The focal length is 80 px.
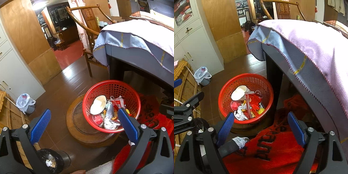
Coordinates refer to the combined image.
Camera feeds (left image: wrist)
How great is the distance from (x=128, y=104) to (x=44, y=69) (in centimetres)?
150.4

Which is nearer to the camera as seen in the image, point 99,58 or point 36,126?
point 36,126

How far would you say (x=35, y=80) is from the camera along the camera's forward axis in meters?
1.023

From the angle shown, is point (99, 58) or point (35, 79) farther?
point (35, 79)

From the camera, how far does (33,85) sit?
103.0 cm

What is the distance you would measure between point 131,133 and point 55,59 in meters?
1.656

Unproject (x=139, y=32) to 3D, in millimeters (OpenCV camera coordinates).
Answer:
(156, -160, 164)

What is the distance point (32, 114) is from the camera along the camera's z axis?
0.957 meters

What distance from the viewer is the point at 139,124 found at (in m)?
0.066

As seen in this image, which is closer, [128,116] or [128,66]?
[128,116]

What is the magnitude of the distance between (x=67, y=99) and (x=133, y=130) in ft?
3.395

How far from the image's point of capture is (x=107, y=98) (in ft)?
1.269

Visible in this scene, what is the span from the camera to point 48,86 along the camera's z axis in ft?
4.306

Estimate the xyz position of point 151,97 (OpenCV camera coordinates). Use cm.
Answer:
(33.8, 5.6, 33.2)

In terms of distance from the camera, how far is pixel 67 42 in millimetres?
2844

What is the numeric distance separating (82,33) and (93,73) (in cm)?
99.3

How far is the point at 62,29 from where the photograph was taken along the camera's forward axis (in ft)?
8.717
